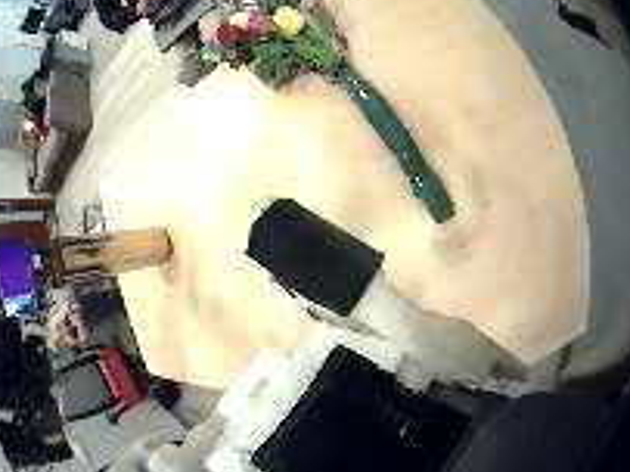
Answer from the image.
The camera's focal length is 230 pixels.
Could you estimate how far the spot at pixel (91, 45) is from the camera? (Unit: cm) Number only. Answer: 154.9
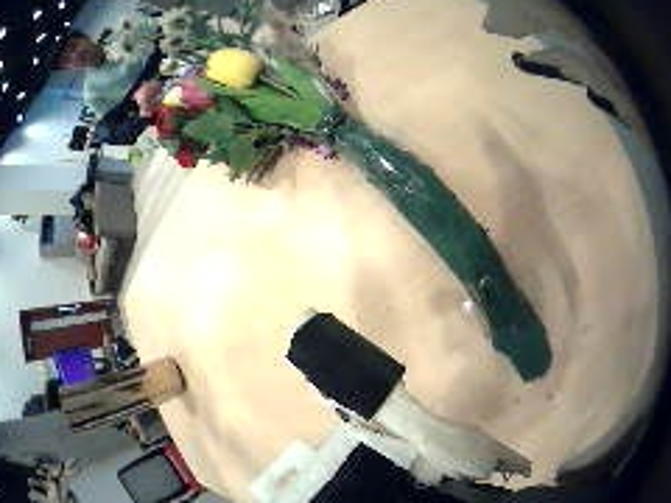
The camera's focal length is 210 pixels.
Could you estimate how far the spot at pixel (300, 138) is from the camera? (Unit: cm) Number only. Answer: 21.4
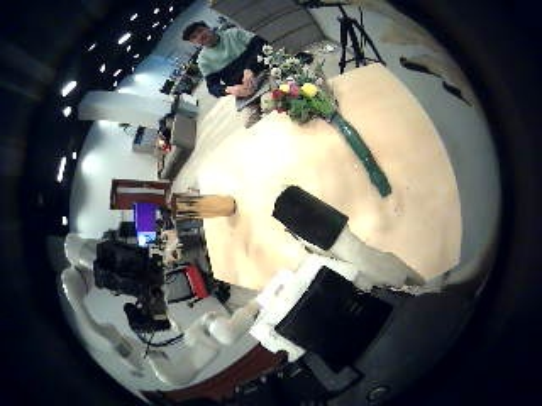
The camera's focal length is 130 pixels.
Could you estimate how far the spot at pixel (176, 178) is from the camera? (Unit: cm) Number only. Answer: 306.5
